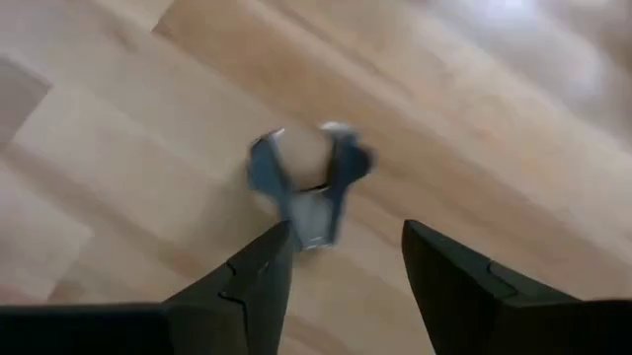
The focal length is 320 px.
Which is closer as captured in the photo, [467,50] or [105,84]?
[105,84]

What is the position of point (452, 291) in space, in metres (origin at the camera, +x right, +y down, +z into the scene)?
(0.030, 0.026, 0.073)

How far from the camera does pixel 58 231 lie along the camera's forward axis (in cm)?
13.3

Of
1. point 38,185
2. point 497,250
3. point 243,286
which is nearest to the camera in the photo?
point 243,286

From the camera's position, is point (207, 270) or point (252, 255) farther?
point (207, 270)

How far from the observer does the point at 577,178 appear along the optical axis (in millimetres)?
176

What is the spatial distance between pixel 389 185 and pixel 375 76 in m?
0.06

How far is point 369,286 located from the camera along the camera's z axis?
0.499 ft

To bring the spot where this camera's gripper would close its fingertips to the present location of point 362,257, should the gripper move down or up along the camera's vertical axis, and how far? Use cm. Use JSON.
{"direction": "down", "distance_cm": 2.0}

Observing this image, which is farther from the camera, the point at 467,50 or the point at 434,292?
the point at 467,50

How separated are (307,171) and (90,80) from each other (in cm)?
10.5

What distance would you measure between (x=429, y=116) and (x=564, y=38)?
10.0 centimetres

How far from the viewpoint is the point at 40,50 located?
0.14 meters

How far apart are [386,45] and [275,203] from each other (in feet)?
0.33

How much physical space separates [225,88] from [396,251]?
0.11 m

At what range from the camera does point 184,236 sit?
141mm

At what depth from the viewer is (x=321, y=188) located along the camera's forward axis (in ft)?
0.48

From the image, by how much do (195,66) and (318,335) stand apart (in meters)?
0.14

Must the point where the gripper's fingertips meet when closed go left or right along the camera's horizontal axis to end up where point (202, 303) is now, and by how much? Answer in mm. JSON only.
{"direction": "left", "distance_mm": 32}

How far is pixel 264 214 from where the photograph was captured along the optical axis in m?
0.15

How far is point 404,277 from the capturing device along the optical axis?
0.15 metres

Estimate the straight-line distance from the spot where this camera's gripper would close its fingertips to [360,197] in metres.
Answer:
0.05

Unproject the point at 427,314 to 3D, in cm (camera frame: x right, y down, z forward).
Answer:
(2.9, 3.8, 8.7)

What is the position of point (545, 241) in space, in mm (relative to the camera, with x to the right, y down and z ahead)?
(120, 34, 169)

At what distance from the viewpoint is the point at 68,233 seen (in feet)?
0.44

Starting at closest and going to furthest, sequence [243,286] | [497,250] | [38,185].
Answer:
[243,286], [38,185], [497,250]

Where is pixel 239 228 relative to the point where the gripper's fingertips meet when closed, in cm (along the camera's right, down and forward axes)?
(-4.8, 0.5, 3.6)
